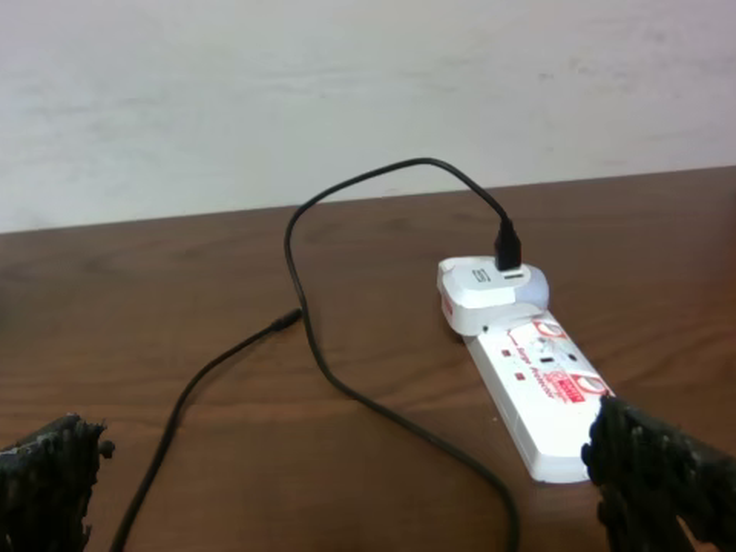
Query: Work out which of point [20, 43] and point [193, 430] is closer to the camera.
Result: Of point [20, 43] and point [193, 430], the lower depth value goes to point [193, 430].
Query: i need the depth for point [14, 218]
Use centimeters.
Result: Point [14, 218] sits 57.6 centimeters from the camera.
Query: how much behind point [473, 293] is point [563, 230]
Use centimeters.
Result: The front-to-back separation from point [473, 293] back to point [563, 230] is 18.5 centimeters.
